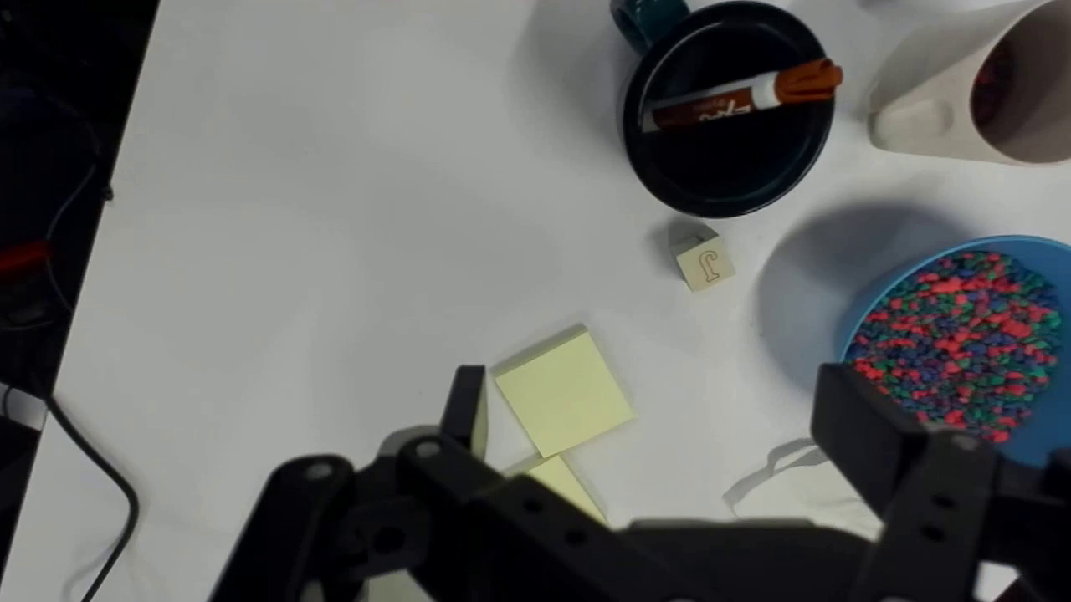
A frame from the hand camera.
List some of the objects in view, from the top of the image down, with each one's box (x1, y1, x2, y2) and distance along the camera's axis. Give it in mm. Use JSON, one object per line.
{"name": "white cup", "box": [869, 0, 1071, 165], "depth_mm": 300}
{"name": "dark green mug", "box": [611, 0, 834, 217], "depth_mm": 337}
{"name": "small wooden cube", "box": [672, 229, 735, 292], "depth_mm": 390}
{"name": "colorful small pebble", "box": [847, 252, 1062, 443], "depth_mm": 399}
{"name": "yellow sticky note pad", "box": [495, 328, 634, 457], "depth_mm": 445}

